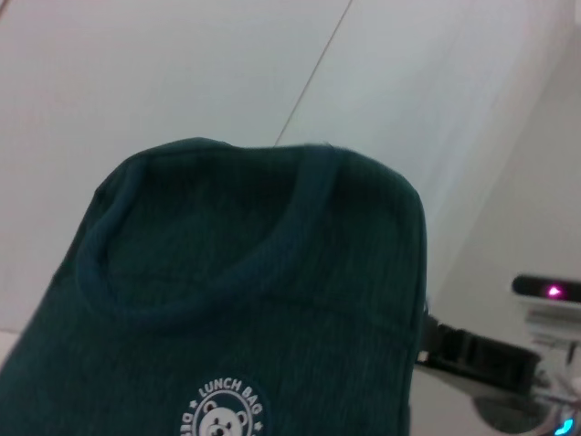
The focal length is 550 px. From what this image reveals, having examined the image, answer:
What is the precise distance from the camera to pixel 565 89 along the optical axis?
1460 millimetres

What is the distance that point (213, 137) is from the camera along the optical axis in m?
0.605

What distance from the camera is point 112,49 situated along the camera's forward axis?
18.70 inches

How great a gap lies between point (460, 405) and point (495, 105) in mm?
719

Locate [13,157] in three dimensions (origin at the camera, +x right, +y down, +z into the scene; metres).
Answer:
(-0.221, -0.048, 0.446)

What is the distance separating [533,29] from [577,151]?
36.2 centimetres

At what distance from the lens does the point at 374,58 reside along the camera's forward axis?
0.783m

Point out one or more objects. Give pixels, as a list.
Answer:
- bear logo (221, 422)

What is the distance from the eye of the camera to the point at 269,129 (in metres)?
0.671

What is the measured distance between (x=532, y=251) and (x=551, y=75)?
1.522ft

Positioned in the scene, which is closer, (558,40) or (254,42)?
(254,42)

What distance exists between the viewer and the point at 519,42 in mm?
1188

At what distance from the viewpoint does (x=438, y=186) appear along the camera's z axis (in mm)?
1152

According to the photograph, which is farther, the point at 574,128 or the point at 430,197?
the point at 574,128

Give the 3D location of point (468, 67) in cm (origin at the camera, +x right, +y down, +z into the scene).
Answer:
(32.5, -27.6, 103.2)

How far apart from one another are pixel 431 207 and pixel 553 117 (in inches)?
20.95

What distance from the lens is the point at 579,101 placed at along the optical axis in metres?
1.442

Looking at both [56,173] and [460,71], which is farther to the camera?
[460,71]
